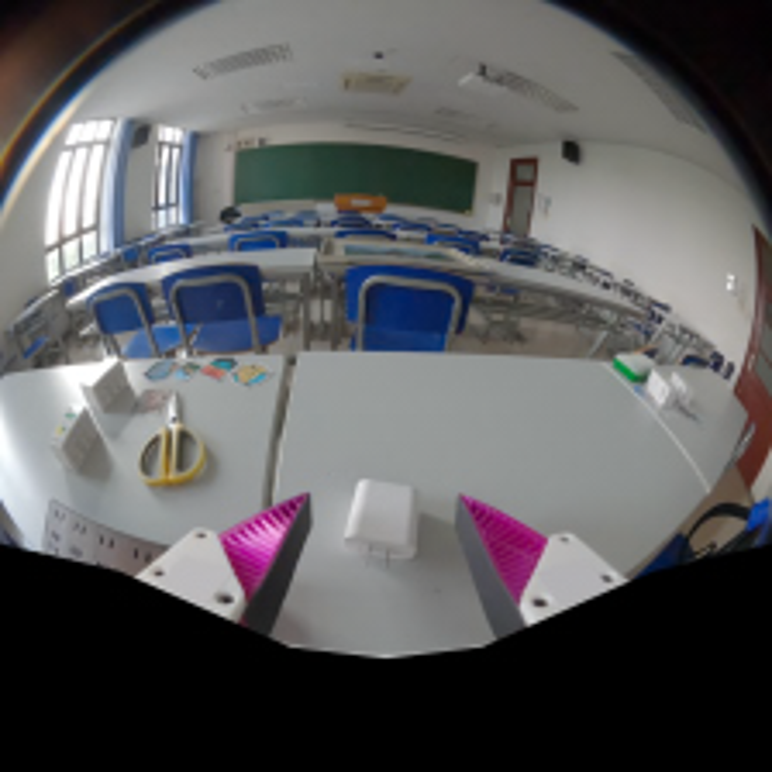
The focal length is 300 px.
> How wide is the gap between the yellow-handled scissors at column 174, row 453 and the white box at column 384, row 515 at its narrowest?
Roughly 14.9 centimetres
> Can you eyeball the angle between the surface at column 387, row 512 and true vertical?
Roughly 86°
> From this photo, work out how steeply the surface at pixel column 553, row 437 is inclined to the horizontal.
Roughly 0°
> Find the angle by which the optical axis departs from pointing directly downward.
Roughly 55°
